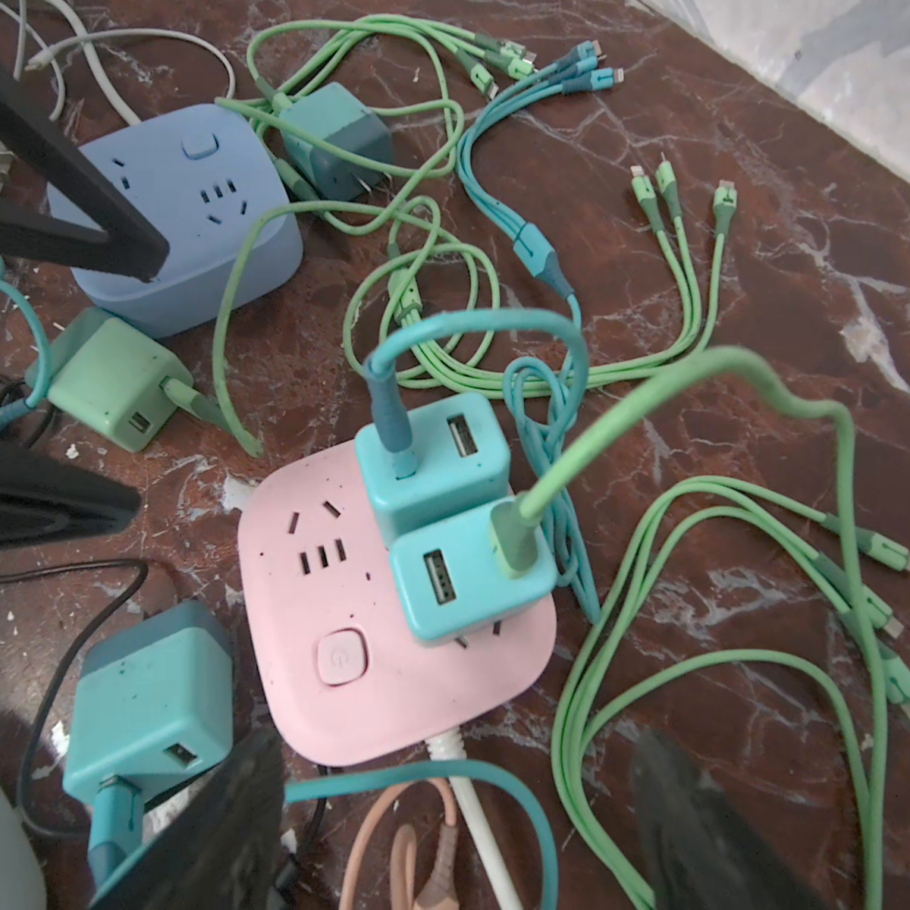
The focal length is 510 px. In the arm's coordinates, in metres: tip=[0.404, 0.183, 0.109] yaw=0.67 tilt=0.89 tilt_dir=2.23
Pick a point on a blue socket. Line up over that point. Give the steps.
Blue socket: at (183, 221)
Spot straight below the gripper: (443, 731)
Offset right in the image: about -0.117 m
Offset up in the image: about 0.191 m
Image right, in the arm's axes = (cos(yaw), sin(yaw)) = (cos(0.67), sin(0.67)) = (0.784, 0.621)
Image up, in the arm's axes = (-sin(yaw), cos(yaw)) = (-0.621, 0.784)
Move = offset right * image right + offset up * image up = -0.117 * (0.784, 0.621) + 0.191 * (-0.621, 0.784) = (-0.210, 0.077) m
Target = tip + move = (0.404, 0.183) + (-0.210, 0.077) = (0.194, 0.260) m
Distance to move = sqrt((-0.210)^2 + 0.077^2) = 0.224 m
Already lined up (within 0.02 m)? 0.224 >= 0.02, so no
